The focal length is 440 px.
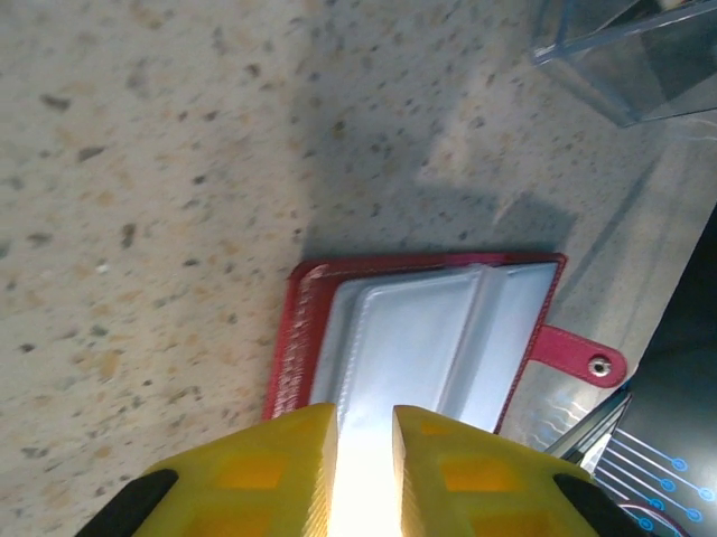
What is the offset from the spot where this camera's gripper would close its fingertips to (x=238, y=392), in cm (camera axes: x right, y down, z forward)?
(-3.0, -0.5, 1.0)

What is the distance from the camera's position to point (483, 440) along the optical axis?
0.072 meters

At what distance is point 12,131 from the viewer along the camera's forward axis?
5.7cm

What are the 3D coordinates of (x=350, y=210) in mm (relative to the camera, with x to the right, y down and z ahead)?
(-2, -14, 106)

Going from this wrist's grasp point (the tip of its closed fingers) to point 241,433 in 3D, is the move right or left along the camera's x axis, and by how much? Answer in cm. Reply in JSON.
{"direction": "left", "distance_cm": 2.2}

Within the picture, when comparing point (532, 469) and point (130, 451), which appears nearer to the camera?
point (532, 469)

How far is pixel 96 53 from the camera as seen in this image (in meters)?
0.060

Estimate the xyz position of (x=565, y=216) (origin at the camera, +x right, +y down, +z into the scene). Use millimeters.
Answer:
(96, -24, 202)

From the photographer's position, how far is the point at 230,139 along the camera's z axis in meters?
0.078

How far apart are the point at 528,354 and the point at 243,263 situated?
0.169 metres

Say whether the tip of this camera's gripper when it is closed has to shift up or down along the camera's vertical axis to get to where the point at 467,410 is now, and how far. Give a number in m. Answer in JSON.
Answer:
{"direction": "down", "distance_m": 0.024}

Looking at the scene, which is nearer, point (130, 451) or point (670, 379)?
point (130, 451)

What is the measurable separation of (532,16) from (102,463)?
15.7 centimetres

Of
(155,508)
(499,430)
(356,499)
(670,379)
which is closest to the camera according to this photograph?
(155,508)

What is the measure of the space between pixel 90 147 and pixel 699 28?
0.156 m

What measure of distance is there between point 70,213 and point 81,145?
10 mm

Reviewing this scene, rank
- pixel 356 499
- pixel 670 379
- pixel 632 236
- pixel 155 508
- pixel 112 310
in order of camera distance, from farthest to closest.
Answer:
pixel 670 379
pixel 632 236
pixel 356 499
pixel 112 310
pixel 155 508

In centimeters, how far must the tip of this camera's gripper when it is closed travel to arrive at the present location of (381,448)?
5.3

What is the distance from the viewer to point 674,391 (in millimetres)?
603

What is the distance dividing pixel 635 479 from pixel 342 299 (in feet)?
2.438

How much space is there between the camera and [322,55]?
8.5cm

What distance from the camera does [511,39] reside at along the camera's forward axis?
0.406 ft

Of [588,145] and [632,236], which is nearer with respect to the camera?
[588,145]

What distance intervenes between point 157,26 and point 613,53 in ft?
0.446

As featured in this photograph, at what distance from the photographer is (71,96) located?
6.0 centimetres

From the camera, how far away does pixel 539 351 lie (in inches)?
9.04

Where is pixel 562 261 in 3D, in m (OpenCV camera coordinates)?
(0.095, -0.003, 0.201)
